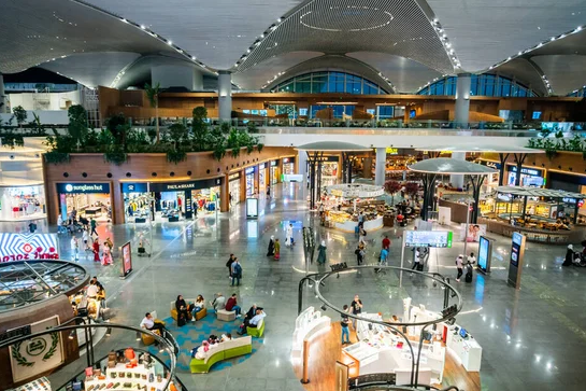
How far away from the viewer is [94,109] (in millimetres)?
35142

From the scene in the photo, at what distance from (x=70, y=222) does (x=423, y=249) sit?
770 inches

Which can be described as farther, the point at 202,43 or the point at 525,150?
the point at 202,43

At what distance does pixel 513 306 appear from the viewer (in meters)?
13.7

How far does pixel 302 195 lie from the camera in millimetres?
37153

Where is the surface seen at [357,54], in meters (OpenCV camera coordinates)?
(8.17, -17.84, 51.27)

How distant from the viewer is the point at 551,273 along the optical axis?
17264 mm

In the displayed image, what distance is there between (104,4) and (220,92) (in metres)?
14.3

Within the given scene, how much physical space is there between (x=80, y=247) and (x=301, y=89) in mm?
46083

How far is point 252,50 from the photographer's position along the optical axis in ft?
120

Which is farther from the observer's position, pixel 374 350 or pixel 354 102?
pixel 354 102

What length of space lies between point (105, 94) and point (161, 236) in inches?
755

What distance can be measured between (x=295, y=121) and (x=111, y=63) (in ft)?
101

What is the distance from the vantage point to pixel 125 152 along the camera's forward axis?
80.1 ft

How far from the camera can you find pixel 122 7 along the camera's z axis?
27.4m

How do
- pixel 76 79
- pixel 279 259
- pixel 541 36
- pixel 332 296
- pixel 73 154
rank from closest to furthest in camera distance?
1. pixel 332 296
2. pixel 279 259
3. pixel 73 154
4. pixel 541 36
5. pixel 76 79

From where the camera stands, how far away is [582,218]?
80.8 ft

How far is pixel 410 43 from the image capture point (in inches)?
1528

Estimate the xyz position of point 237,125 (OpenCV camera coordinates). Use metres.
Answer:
(-4.64, -5.79, 33.59)

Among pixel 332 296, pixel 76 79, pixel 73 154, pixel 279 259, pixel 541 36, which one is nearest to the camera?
pixel 332 296

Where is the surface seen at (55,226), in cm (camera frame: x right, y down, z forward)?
(-1430, 188, 2441)

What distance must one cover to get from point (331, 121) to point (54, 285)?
25449mm

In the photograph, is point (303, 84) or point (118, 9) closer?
point (118, 9)
